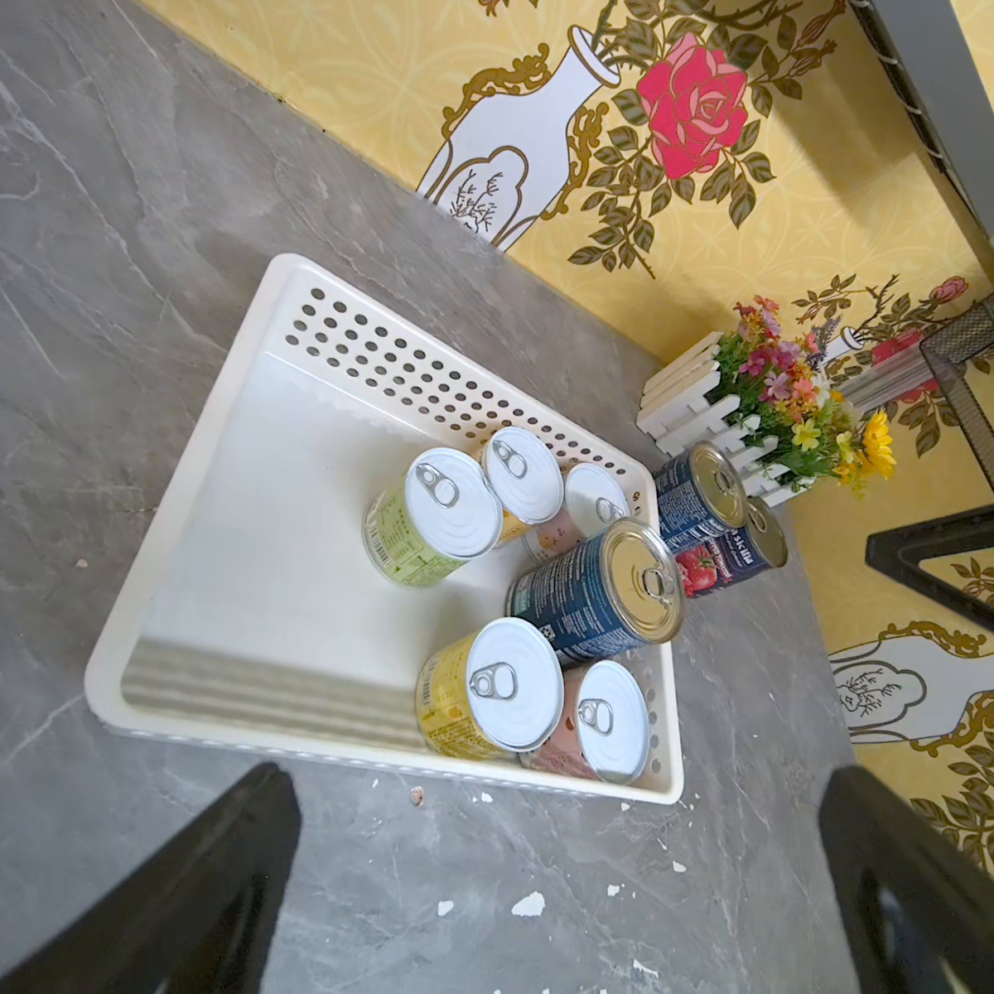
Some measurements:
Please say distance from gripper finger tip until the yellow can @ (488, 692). about 25.0 centimeters
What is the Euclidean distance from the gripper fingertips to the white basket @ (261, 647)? about 27.8 centimeters
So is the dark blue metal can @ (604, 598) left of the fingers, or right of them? right
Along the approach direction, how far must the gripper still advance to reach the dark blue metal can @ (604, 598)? about 23.3 centimeters
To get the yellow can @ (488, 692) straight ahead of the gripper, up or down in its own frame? down
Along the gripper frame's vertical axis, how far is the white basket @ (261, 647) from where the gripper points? down 13.3 centimeters
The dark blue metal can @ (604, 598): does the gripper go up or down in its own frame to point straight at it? down
